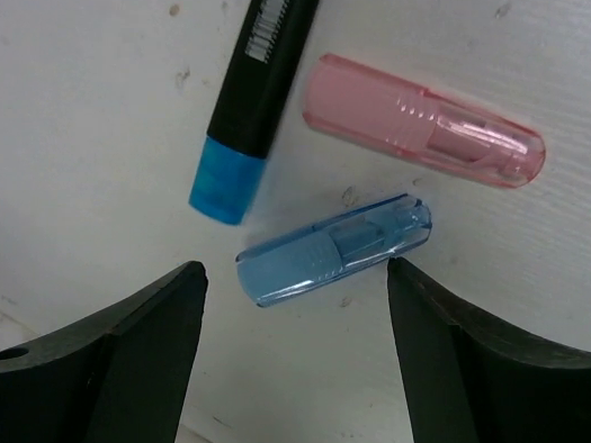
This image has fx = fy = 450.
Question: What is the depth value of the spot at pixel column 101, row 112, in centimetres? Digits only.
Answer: 21.7

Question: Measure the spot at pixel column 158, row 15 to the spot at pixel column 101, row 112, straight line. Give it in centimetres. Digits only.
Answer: 5.7

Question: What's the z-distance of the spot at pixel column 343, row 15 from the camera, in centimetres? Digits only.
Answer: 16.1

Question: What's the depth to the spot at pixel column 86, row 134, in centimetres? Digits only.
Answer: 22.4

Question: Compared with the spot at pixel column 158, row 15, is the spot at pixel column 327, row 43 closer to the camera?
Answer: Yes

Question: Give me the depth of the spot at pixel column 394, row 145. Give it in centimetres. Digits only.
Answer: 15.6

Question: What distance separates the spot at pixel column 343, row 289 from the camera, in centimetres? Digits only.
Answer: 19.1

